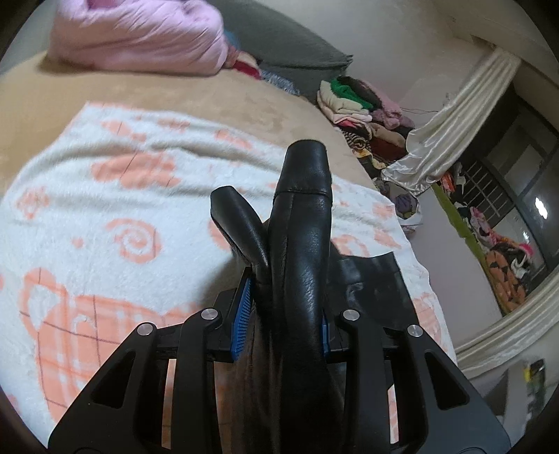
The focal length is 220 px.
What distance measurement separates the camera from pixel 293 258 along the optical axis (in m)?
0.091

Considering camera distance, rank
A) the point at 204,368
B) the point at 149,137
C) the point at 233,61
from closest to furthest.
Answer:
the point at 204,368 → the point at 149,137 → the point at 233,61

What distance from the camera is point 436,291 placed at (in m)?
1.424

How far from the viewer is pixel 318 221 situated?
0.321 feet

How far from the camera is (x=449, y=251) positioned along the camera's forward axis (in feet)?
4.623

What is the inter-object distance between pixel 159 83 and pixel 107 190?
536 mm

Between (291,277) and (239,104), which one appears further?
(239,104)

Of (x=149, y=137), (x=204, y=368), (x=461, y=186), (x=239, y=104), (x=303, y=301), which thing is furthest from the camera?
(x=461, y=186)

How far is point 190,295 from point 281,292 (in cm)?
16.7

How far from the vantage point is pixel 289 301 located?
8.4 cm

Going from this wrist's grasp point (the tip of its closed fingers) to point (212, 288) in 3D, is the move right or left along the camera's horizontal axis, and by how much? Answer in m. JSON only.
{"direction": "left", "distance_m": 0.077}

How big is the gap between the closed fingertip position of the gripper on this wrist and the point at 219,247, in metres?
0.166

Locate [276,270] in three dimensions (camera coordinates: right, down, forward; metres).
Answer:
(-0.001, 0.021, 0.093)

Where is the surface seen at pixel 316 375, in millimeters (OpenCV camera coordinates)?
(14, 58, 65)

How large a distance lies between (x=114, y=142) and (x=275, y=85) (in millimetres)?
1493

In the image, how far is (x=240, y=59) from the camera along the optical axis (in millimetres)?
1176

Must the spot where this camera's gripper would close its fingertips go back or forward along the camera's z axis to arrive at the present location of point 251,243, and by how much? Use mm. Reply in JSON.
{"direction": "back", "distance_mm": 23}

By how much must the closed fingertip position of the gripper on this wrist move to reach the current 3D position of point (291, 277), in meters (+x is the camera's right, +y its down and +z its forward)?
(0.005, -0.011, -0.043)

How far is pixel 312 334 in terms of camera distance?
76mm

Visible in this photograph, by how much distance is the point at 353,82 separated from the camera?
1.397 meters

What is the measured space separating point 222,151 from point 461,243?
192.7 cm

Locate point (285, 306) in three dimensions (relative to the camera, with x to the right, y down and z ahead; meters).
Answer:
(0.003, 0.035, 0.084)

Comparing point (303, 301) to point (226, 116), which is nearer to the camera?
point (303, 301)

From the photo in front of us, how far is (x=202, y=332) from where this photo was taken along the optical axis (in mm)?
66

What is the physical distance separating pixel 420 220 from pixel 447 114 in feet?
3.535

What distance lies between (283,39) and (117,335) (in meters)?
2.036

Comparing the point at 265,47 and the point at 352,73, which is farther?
the point at 352,73
